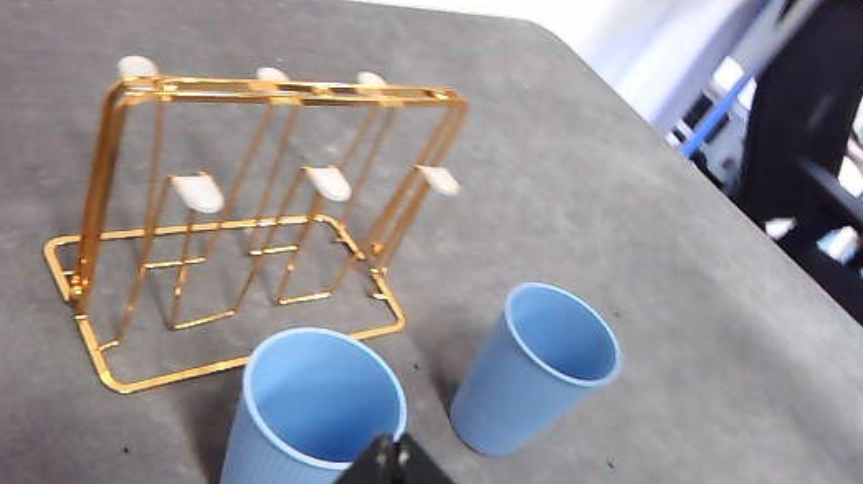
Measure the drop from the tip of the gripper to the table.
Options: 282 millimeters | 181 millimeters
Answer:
282 millimeters
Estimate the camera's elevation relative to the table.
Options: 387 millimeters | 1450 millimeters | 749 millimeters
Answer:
387 millimeters
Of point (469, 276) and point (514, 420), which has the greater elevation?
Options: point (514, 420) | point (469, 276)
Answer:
point (514, 420)
